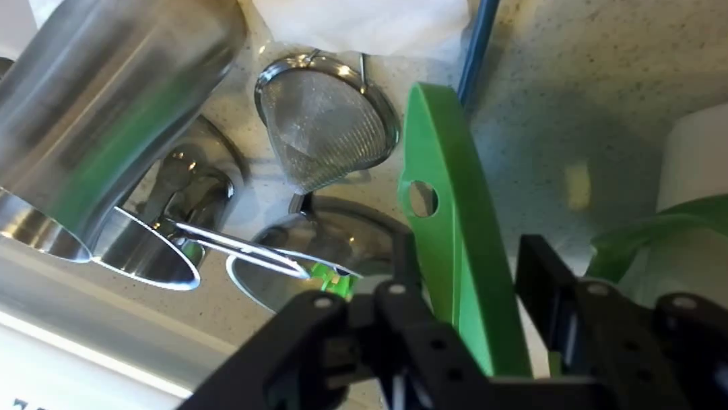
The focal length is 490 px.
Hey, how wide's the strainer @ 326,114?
0.072 m, roughly.
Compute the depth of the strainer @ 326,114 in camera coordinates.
That's 0.292 m.
